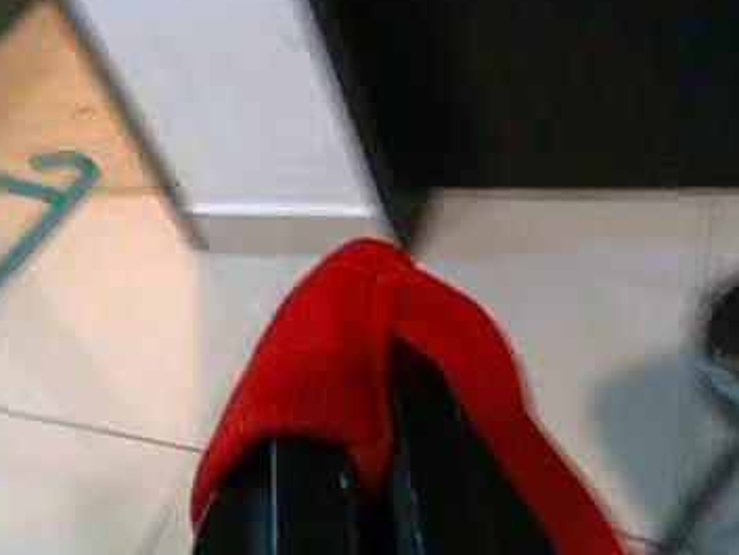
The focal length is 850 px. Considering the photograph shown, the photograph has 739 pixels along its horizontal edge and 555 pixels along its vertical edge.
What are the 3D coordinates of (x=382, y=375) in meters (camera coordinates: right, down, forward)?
(0.001, 0.010, 0.085)

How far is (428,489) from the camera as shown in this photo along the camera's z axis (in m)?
0.074

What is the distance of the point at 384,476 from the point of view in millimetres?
78

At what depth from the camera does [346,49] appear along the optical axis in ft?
3.560

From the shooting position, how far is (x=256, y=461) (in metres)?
0.078

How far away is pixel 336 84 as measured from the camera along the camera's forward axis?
1099 mm

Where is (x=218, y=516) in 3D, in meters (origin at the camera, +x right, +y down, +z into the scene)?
(-0.013, 0.020, 0.073)

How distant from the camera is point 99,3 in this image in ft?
3.644

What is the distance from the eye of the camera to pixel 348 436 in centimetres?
7.6

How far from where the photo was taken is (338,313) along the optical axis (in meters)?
0.093

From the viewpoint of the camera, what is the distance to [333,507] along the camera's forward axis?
7.1 cm

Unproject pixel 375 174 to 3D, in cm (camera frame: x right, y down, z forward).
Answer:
(0.7, -14.6, 121.8)
